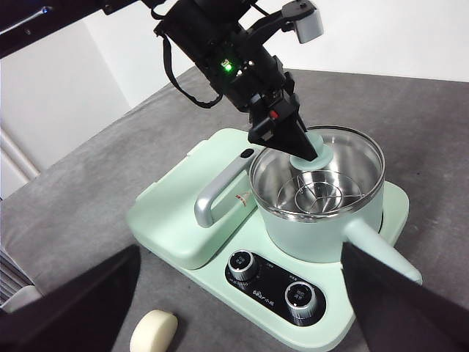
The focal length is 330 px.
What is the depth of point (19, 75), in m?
1.270
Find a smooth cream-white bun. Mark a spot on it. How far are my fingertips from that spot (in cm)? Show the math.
Where the fingertips would meet: at (243, 254), depth ≈ 12.3 cm
Smooth cream-white bun: at (154, 333), depth ≈ 40.3 cm
Forward = object depth - fingertip depth = 40.3 - 12.3 = 28.0 cm
Right of the fingertips ≈ -10.5 cm
Down from the fingertips ≈ 16.2 cm
Distance = √(forward² + right² + down²) = √(28.0² + (-10.5)² + 16.2²) = 34.0 cm
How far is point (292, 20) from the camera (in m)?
0.303
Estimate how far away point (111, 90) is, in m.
1.565
